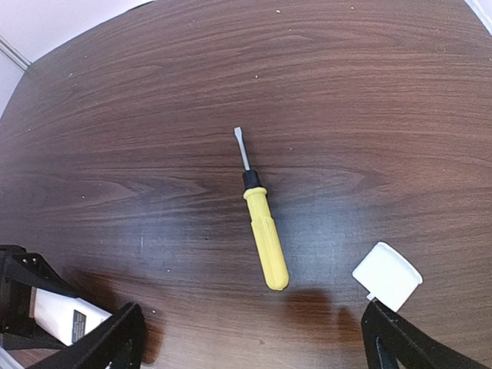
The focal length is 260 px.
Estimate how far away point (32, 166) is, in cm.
33.8
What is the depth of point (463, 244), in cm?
16.6
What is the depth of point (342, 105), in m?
0.24
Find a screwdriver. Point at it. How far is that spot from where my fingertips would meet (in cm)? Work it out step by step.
Where the fingertips would meet: at (253, 322), depth ≈ 9.2 cm
Screwdriver: at (275, 273), depth ≈ 18.4 cm
Forward = object depth - fingertip depth = 18.4 - 9.2 = 9.2 cm
Right of the fingertips ≈ 1.7 cm
Down from the fingertips ≈ 1.2 cm
Total distance = √(forward² + right² + down²) = √(9.2² + 1.7² + 1.2²) = 9.4 cm
